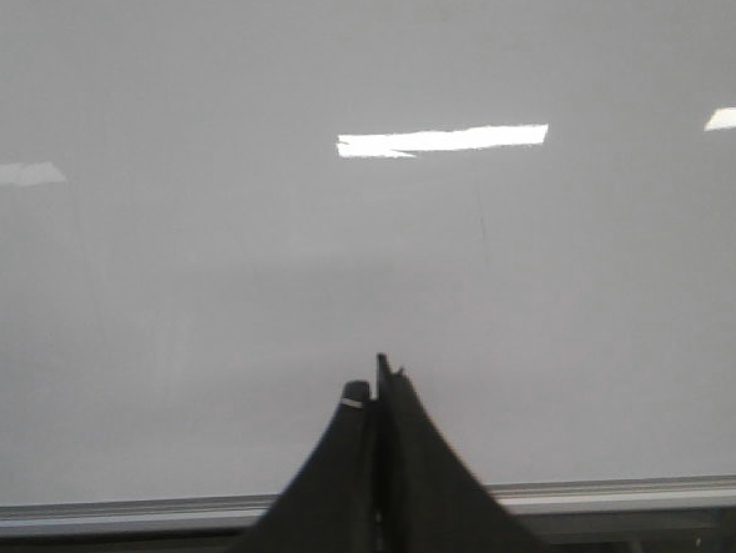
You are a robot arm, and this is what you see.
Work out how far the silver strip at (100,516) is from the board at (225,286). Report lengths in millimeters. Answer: 162 mm
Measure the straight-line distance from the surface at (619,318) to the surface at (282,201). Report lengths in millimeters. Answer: 205 mm
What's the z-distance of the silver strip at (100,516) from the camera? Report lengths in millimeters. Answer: 380 mm
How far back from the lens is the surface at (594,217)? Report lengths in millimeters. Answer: 347 mm
